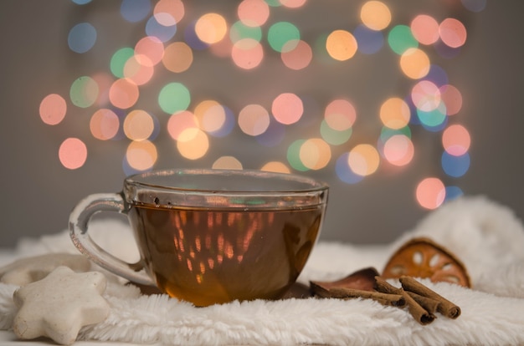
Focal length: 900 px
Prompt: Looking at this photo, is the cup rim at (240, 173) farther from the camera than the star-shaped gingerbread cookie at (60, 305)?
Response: Yes.

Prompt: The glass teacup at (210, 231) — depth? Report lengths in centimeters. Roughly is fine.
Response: 40 centimeters.

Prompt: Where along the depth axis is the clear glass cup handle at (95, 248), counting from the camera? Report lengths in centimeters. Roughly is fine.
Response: 43 centimeters.

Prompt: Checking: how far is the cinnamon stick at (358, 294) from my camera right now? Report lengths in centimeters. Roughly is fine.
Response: 41 centimeters.

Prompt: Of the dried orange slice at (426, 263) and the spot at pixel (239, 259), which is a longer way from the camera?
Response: The dried orange slice at (426, 263).

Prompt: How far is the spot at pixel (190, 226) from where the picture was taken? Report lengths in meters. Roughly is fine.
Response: 0.40 meters.

